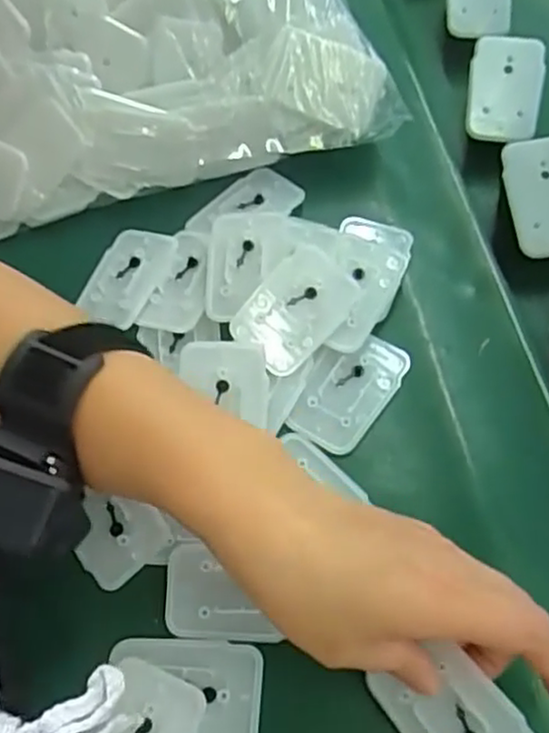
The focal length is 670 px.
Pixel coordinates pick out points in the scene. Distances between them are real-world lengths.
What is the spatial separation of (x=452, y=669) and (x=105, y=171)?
1.075 feet

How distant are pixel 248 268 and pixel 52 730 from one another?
249 millimetres

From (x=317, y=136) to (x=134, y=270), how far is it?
13.1cm

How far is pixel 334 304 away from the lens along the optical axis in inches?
14.18

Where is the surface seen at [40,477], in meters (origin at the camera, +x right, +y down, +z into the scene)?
(-0.090, 0.043, 0.259)

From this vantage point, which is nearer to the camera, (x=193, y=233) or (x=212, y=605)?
(x=212, y=605)

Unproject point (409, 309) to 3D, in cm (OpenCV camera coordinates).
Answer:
(7.5, -3.1, 37.2)

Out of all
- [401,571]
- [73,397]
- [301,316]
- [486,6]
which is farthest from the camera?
[486,6]

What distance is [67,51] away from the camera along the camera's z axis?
0.401 m

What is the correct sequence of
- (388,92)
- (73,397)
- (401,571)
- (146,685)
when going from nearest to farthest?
(401,571) → (73,397) → (146,685) → (388,92)

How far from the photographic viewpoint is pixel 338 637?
0.233m

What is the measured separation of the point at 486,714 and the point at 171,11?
0.400 meters

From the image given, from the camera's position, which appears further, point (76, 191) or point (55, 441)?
point (76, 191)

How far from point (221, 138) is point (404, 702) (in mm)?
313

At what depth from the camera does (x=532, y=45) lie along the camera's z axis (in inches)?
15.84

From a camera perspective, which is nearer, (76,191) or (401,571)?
(401,571)

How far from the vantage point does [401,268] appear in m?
0.373

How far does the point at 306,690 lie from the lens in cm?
29.2

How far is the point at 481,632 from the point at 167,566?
0.502 ft

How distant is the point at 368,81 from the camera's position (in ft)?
1.278

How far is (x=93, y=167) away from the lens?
0.409 meters

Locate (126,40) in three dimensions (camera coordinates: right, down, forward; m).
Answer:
(-0.086, -0.190, 0.408)

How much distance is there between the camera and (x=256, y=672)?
0.296m
